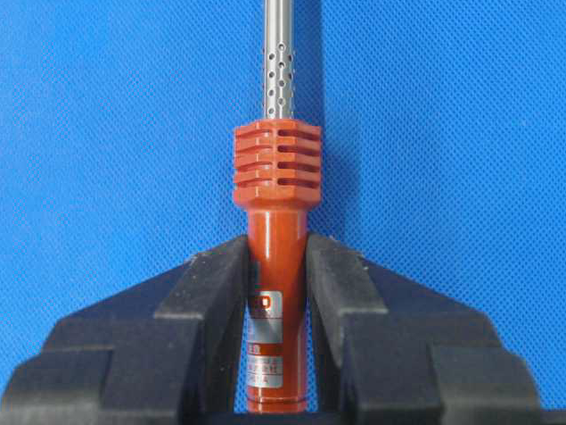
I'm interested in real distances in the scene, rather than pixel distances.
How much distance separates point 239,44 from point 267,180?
0.151 feet

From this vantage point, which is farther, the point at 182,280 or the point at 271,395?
the point at 271,395

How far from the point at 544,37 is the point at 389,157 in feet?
0.19

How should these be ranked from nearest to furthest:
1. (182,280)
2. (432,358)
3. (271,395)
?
(432,358) < (182,280) < (271,395)

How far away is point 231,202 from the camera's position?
16.7 centimetres

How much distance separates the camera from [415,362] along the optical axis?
2.98 inches

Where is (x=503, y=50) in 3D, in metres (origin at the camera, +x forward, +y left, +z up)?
(0.167, -0.063, 0.046)

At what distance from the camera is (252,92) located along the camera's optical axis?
0.553ft

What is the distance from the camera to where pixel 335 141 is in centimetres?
16.6

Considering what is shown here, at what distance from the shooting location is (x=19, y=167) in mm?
170

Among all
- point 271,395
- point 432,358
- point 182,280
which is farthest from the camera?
point 271,395

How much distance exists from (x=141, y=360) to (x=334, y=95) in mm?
112

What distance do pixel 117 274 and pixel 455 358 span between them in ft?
0.38

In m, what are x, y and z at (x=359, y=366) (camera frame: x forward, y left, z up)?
(0.075, -0.010, -0.020)

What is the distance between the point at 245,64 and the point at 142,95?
32 millimetres

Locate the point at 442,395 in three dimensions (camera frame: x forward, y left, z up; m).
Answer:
(0.071, -0.019, -0.022)

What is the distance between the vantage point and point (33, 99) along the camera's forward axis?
0.17 m

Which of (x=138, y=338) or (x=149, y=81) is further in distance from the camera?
(x=149, y=81)

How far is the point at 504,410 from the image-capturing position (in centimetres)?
6.9

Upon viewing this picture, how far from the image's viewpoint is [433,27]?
0.17 meters

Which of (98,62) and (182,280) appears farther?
(98,62)

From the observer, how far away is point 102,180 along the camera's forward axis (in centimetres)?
16.8

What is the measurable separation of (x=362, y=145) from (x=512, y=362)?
3.88 inches
